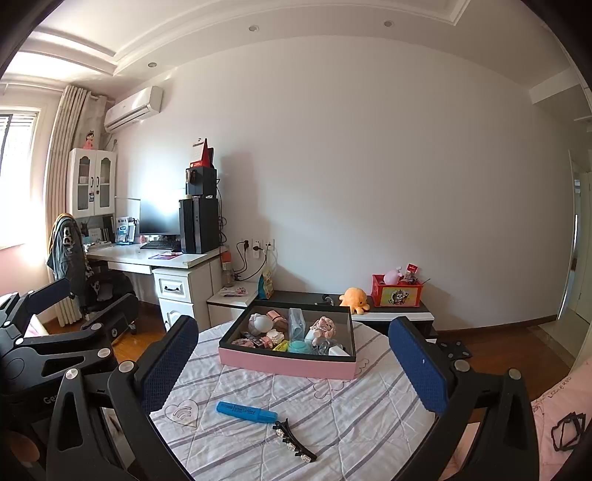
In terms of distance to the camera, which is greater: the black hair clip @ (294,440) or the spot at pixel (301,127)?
The spot at pixel (301,127).
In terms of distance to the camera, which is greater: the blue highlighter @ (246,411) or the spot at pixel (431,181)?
The spot at pixel (431,181).
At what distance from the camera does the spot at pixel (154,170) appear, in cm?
Around 172.7 centimeters.
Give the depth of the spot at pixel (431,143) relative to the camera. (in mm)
Around 1321 millimeters.
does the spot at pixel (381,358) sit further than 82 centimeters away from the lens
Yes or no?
No.
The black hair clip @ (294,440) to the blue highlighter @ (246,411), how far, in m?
Around 0.094 meters.
